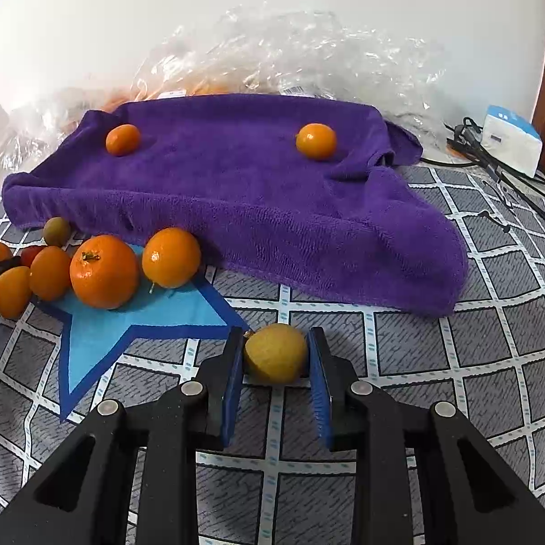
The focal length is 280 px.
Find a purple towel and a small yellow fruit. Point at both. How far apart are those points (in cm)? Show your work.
Purple towel: pixel (248, 192), depth ≈ 19.2 cm
Small yellow fruit: pixel (275, 354), depth ≈ 9.8 cm
Difference across the image ≈ 8.6 cm
Depth difference = 19.2 - 9.8 = 9.4 cm
Distance = √(difference across the image² + depth difference²) = √(8.6² + 9.4²) = 12.7 cm
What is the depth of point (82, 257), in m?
0.12
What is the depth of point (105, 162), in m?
0.25
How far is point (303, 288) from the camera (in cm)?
14.2
